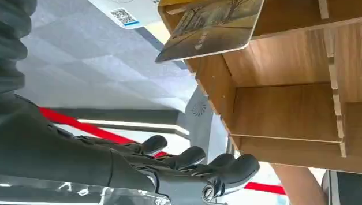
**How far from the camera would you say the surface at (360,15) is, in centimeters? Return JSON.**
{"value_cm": 12.1}

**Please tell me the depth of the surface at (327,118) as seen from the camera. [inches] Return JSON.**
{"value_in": 7.9}

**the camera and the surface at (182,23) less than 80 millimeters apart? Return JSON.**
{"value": false}

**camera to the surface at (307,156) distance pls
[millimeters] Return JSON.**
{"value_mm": 221}

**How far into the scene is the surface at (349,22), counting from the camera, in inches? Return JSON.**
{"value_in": 4.9}

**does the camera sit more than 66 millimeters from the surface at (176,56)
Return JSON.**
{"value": true}

